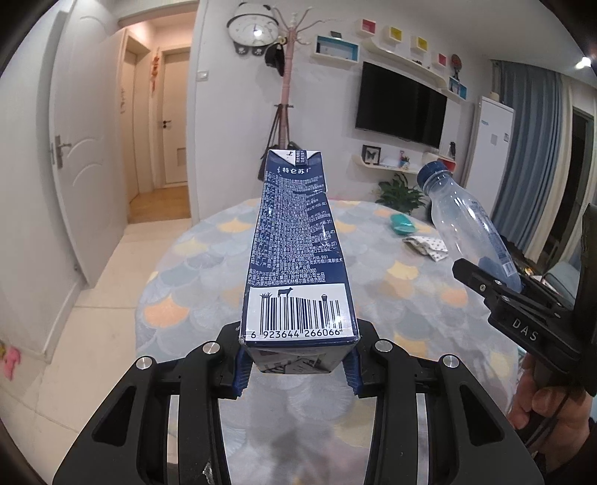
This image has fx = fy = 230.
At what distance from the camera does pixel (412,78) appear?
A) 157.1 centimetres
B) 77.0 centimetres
A)
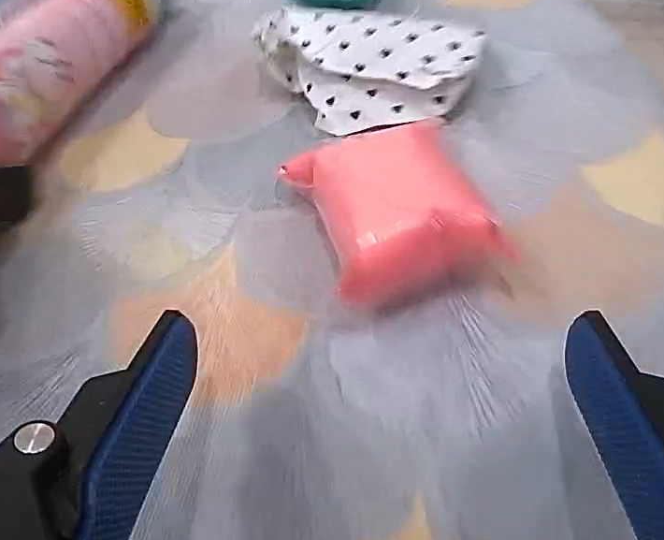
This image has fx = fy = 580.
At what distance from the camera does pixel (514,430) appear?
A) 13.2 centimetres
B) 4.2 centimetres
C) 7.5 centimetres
A)
